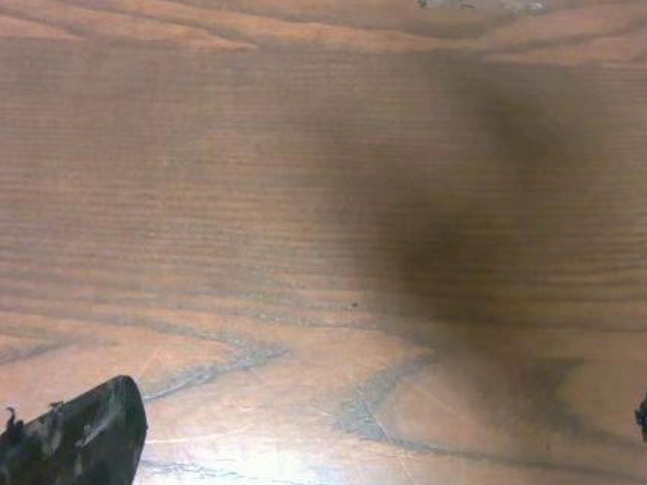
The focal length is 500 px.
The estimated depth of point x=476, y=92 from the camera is twenty-nine centimetres.
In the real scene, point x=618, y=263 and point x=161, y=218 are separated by twenty-six centimetres, point to point.
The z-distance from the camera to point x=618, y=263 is twenty-six centimetres.
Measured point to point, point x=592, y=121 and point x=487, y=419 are nineteen centimetres apart.
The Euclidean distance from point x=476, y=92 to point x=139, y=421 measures twenty-six centimetres.
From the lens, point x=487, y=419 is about twenty-five centimetres away.
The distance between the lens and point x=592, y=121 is twenty-eight centimetres.
